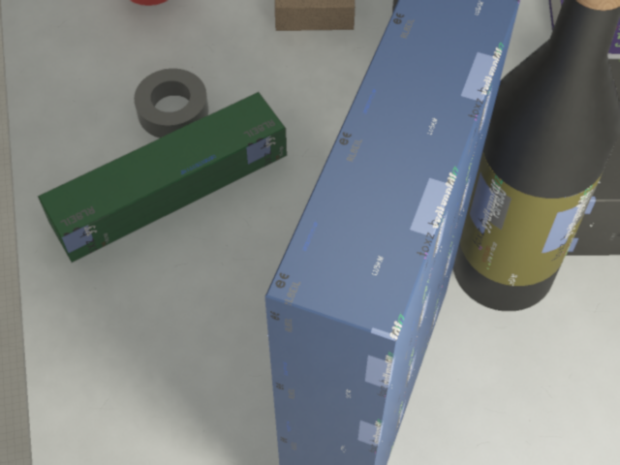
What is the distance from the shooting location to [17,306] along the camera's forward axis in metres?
1.577

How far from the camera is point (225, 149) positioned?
74.4cm

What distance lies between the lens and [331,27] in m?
0.852

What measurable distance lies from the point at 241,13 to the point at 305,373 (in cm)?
50.2

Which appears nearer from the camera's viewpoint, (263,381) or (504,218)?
(504,218)

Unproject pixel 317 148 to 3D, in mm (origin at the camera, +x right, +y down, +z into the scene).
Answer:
(6, -67, 791)

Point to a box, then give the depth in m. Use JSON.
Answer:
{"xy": [164, 175], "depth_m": 0.732}

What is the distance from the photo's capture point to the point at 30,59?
2.754 feet

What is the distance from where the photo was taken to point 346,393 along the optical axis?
0.440m

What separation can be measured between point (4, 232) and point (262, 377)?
1074mm

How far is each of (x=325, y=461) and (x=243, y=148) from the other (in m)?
0.290

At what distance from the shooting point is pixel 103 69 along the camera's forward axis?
83.4 centimetres

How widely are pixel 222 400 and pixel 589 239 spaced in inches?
11.34

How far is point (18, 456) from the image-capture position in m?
1.450

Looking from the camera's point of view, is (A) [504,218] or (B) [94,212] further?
(B) [94,212]

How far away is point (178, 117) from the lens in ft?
2.570

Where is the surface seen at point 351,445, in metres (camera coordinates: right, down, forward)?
(0.021, 0.106, 0.494)

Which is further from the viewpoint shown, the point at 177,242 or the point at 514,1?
the point at 177,242
